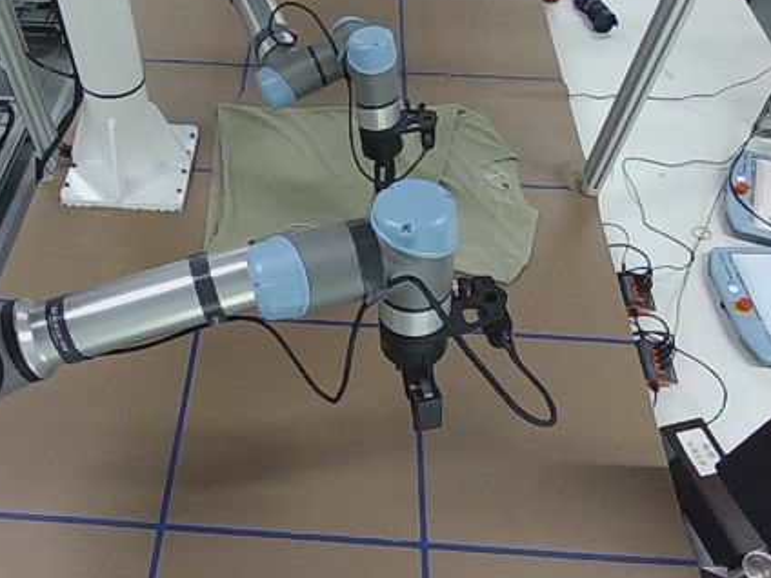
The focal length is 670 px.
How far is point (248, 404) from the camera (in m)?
1.149
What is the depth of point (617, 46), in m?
1.970
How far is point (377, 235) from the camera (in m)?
0.595
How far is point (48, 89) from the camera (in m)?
1.365
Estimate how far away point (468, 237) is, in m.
1.366
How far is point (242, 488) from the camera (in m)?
1.061
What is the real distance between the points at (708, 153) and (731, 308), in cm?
54.1
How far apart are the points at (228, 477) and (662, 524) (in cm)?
67.4
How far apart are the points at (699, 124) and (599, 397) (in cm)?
105.0
